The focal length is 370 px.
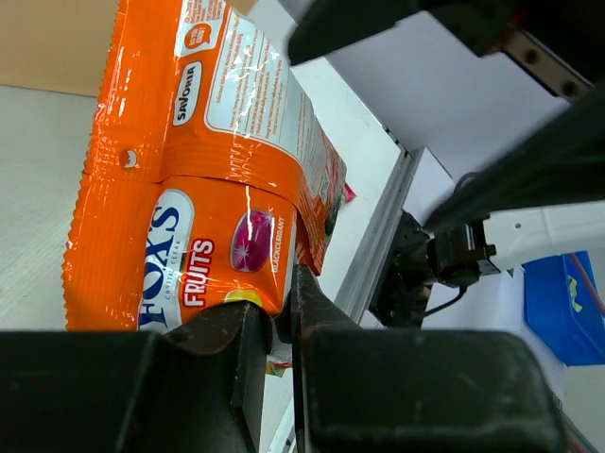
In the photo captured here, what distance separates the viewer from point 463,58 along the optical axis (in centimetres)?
58.4

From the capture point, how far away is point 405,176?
2.182ft

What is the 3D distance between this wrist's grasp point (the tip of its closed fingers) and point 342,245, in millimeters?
364

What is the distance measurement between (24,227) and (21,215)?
0.034 ft

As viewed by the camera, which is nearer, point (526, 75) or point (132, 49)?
point (132, 49)

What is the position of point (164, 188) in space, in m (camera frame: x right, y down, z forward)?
(-0.037, -0.012, 0.105)

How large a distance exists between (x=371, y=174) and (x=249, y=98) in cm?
50.7

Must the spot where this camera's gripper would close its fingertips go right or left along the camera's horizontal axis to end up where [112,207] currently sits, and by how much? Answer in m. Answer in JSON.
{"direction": "left", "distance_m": 0.048}

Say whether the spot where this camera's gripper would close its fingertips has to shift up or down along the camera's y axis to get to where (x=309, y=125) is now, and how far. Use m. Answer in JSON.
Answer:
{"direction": "up", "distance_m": 0.054}

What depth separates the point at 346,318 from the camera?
0.297 ft

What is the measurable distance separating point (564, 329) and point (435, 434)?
36.45 inches

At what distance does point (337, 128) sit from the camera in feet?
1.91

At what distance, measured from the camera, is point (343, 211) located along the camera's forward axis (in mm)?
530

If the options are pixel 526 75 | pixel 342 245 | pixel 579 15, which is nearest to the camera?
pixel 579 15

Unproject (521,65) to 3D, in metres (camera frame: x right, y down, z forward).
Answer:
(0.094, -0.068, 0.152)

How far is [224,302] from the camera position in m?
0.10

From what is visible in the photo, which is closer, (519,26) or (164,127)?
(164,127)

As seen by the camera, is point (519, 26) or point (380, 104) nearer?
point (519, 26)

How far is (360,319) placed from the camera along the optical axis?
48.0cm

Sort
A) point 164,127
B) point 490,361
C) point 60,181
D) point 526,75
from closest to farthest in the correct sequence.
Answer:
point 490,361 < point 164,127 < point 60,181 < point 526,75

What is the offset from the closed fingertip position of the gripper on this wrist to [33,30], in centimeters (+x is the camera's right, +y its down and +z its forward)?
(-18.4, -16.1, 11.6)

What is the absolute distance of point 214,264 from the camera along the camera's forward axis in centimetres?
9.9

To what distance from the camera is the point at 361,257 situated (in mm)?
527

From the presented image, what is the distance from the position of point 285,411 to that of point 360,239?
25.5 cm

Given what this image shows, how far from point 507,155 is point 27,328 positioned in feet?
1.05

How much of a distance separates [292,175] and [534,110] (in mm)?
648

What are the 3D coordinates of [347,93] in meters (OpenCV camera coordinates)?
(0.088, -0.231, 0.627)
